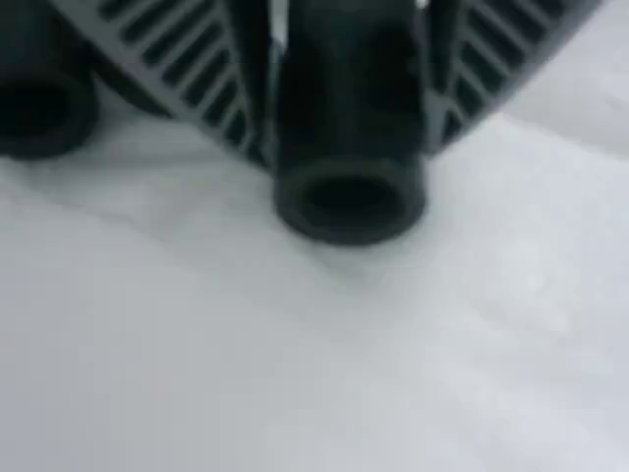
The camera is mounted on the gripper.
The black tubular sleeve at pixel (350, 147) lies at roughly 8 cm from the camera.
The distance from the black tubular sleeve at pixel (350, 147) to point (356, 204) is 2 cm.
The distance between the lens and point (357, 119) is 8 cm.
